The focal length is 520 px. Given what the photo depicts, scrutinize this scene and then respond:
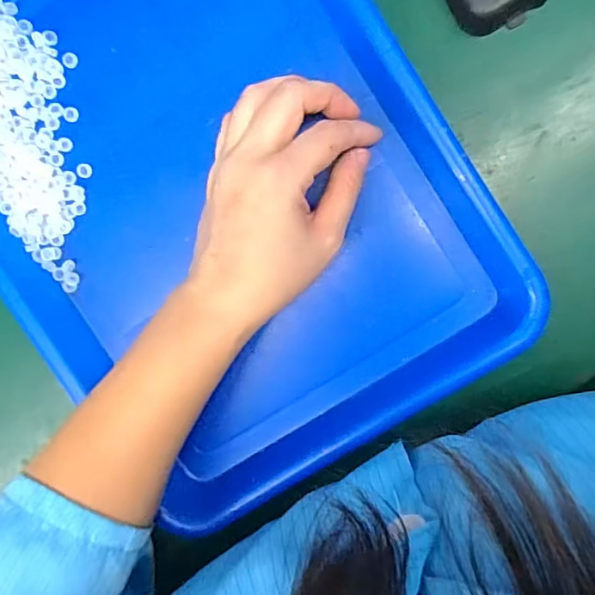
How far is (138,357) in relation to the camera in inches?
10.22

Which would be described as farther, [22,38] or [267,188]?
[22,38]

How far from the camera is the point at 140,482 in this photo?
0.252 metres

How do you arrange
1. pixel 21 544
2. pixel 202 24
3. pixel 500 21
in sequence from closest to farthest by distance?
1. pixel 21 544
2. pixel 500 21
3. pixel 202 24

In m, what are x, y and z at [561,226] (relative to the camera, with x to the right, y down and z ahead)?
(0.147, -0.040, 0.282)

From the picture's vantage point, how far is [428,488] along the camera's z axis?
0.735 feet

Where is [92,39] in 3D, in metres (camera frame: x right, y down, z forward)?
(-0.113, -0.144, 0.291)

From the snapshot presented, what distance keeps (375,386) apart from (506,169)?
0.143 metres

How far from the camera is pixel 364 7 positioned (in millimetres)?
254

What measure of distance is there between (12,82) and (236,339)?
0.643 ft

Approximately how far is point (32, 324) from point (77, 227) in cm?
6.0

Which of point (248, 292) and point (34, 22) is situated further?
point (34, 22)

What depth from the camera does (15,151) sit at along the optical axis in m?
0.302

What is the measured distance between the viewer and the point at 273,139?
0.245 meters

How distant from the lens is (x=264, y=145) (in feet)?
0.795

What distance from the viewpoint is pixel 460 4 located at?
263 mm

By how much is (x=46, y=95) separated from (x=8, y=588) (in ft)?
0.807

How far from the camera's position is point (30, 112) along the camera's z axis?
30.0 centimetres

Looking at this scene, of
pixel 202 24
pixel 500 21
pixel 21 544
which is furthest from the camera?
pixel 202 24

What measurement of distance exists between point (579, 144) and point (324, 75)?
14.4cm

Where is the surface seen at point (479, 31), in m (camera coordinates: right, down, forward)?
(0.097, -0.141, 0.267)

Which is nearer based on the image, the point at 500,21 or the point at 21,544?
the point at 21,544

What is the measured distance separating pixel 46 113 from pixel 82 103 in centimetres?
2.1
